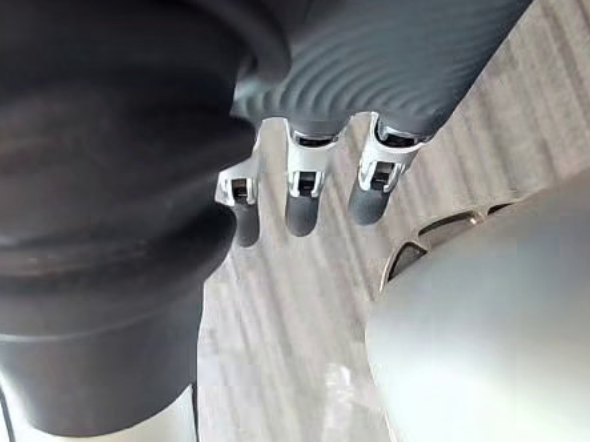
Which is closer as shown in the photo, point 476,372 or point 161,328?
point 161,328

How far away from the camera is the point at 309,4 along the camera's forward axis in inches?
2.47

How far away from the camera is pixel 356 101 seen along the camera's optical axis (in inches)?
3.75

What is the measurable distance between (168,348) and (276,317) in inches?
30.04

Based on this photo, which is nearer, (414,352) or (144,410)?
(144,410)

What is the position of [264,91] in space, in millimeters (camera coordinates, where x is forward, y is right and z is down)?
(78, -6, -24)

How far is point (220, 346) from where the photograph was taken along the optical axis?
36.25 inches

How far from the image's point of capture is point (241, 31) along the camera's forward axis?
0.184 ft

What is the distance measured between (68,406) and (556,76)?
590 millimetres

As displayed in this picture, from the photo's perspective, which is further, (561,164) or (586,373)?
(561,164)

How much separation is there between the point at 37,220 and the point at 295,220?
14.6 cm

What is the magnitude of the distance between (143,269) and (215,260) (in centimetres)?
1.3

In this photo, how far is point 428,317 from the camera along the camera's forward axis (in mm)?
129

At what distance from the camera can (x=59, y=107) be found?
4.3 centimetres

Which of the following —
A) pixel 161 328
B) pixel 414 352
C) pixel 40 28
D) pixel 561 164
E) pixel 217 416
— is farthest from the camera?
pixel 217 416

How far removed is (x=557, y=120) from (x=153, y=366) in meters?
0.571

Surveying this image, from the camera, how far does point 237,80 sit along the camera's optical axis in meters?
0.066

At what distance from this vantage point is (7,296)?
48 millimetres

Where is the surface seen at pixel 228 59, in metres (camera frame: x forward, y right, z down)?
(0.056, -0.009, -0.022)

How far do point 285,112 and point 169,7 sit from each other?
48 mm

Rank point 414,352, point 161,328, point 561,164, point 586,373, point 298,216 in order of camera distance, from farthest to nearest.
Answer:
point 561,164 → point 298,216 → point 414,352 → point 586,373 → point 161,328

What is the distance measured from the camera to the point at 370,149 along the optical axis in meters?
0.144

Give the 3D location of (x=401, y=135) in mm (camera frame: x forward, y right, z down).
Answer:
(130, 32, -26)
